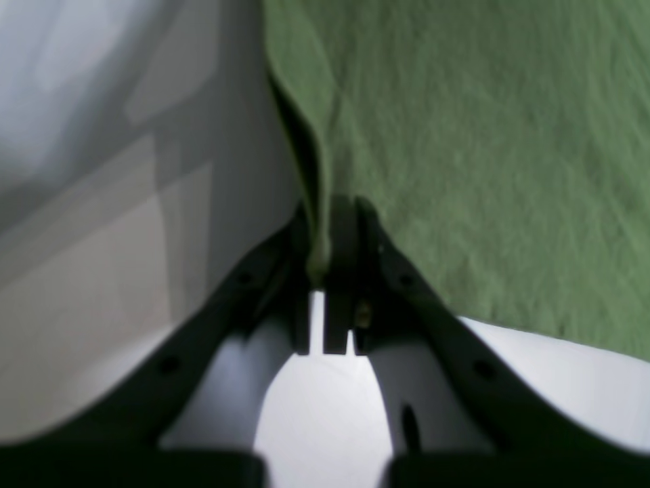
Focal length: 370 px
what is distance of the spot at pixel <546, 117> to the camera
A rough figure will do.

7 inches

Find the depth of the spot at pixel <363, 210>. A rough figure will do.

4 inches

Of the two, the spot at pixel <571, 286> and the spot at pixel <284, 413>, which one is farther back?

The spot at pixel <571, 286>

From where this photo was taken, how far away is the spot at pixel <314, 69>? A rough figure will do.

5 inches

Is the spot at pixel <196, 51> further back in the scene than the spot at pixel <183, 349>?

Yes

